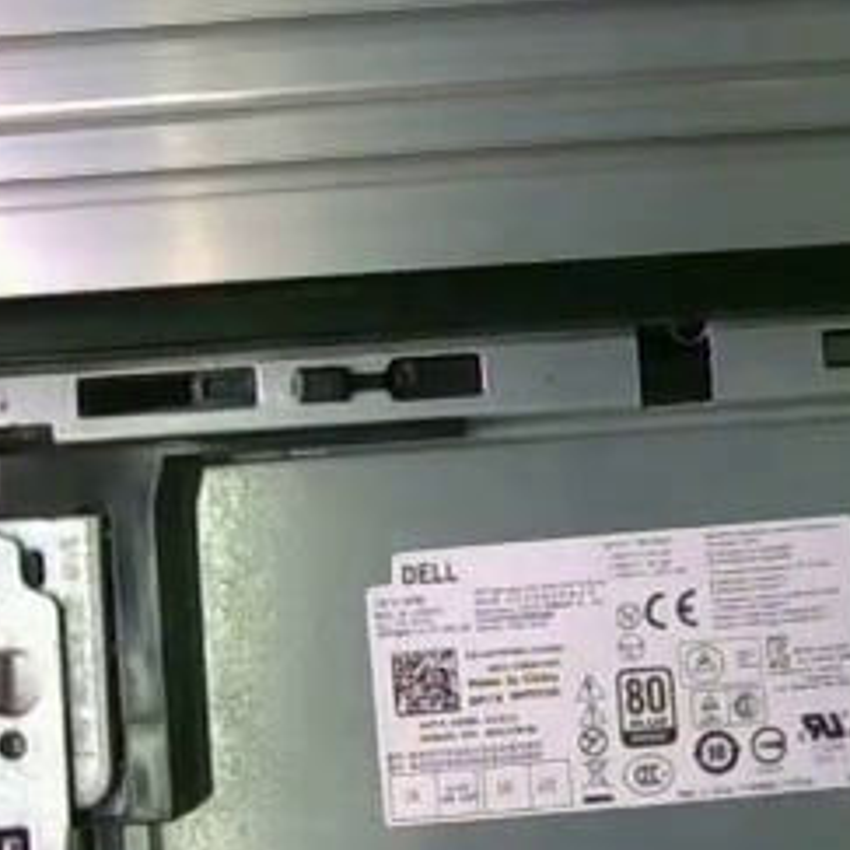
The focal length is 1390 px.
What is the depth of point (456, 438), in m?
0.214
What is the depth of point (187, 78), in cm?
37.4
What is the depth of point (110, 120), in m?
0.373
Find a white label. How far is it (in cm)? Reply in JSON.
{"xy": [673, 666], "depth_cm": 21.6}
